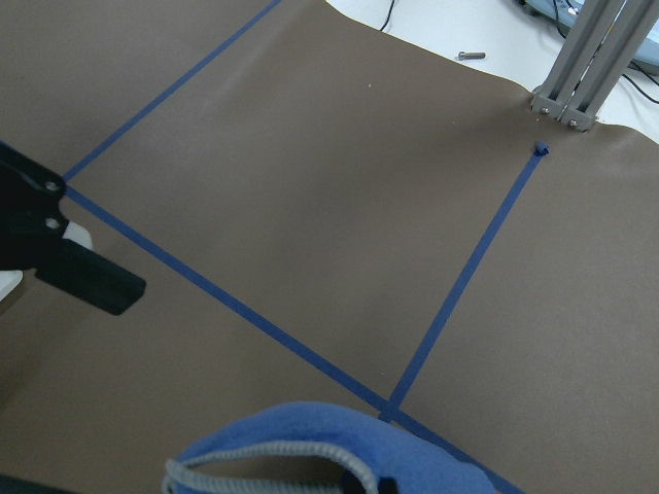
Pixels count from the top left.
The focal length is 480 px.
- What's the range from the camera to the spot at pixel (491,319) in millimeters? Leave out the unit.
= 421
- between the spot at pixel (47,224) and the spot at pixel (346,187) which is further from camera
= spot at pixel (346,187)
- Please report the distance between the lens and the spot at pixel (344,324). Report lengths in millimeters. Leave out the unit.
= 418
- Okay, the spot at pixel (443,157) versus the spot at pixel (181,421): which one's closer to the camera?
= spot at pixel (181,421)
